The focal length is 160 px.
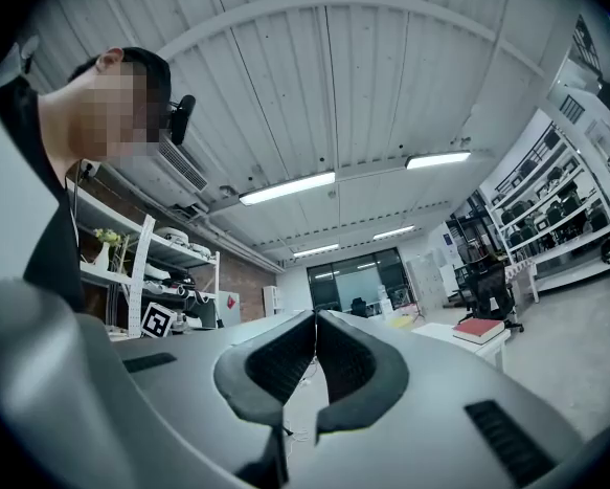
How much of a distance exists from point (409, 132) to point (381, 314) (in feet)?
16.419

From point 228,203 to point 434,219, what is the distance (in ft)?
18.392

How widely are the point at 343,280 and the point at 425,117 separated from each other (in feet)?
15.265

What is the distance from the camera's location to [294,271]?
17.504 feet

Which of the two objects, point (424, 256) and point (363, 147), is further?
point (424, 256)

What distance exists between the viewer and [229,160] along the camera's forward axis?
175.6 cm

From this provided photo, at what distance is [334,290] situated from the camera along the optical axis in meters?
4.923

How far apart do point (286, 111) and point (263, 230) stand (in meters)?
2.660

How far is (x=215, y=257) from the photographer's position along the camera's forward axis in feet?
6.439

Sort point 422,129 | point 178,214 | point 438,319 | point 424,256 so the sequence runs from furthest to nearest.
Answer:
point 424,256
point 438,319
point 178,214
point 422,129

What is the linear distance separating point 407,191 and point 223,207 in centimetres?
356.1

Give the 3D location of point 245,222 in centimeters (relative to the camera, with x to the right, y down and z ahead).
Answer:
(-124.5, -44.7, 317.9)

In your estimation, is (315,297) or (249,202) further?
(315,297)

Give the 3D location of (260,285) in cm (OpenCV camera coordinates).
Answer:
(-130.7, 118.8, 448.7)

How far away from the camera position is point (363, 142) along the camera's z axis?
5.717ft

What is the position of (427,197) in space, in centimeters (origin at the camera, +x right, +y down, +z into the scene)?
(303.0, -113.6, 316.7)

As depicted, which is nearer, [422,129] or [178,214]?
[422,129]

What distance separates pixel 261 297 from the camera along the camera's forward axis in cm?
437.2

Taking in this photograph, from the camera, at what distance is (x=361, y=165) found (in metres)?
2.053

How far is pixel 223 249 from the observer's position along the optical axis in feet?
10.725

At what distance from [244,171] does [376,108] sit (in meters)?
1.820

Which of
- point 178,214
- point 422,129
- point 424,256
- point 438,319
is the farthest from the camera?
point 424,256

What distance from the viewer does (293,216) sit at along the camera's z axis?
3.239 metres
